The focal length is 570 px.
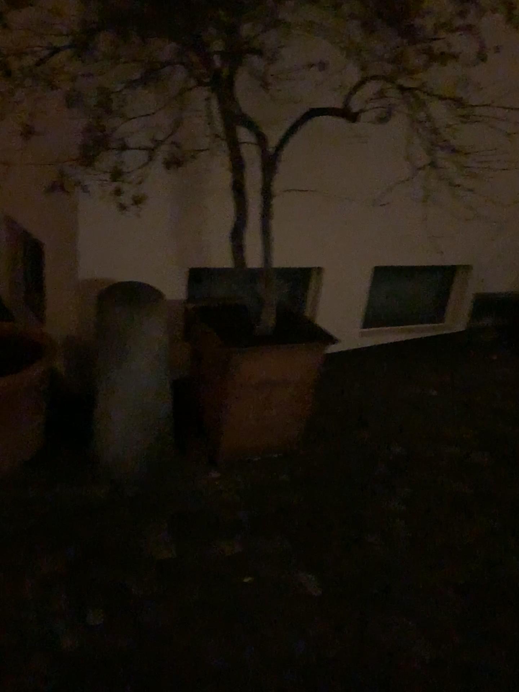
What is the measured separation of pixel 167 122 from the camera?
2027 millimetres

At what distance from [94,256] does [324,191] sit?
1.13 metres

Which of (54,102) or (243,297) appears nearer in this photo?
(54,102)

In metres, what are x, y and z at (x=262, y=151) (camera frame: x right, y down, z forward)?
(0.01, -0.69, 2.10)

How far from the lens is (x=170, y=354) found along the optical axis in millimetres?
2246

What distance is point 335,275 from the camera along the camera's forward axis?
308cm

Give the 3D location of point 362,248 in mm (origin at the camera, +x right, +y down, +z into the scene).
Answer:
(557, -482, 3078)

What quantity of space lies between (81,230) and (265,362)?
0.97m

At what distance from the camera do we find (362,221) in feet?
9.86

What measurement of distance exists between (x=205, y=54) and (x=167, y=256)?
94 cm

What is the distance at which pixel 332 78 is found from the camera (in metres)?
2.00

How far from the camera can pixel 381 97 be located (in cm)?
210

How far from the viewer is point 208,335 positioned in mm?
2363

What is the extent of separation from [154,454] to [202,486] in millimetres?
238

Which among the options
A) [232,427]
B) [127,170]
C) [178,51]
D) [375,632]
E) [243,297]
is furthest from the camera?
[243,297]

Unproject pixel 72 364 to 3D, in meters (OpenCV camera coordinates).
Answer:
(-0.84, 0.12, 2.59)

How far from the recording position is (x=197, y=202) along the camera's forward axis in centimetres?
258

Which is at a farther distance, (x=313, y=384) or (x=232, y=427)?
(x=313, y=384)

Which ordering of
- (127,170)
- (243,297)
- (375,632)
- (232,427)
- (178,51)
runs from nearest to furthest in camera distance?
(375,632) → (127,170) → (178,51) → (232,427) → (243,297)

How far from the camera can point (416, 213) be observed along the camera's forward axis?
3145 mm

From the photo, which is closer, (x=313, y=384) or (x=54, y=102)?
(x=54, y=102)

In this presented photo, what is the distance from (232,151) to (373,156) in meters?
1.11

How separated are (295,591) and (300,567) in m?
0.11
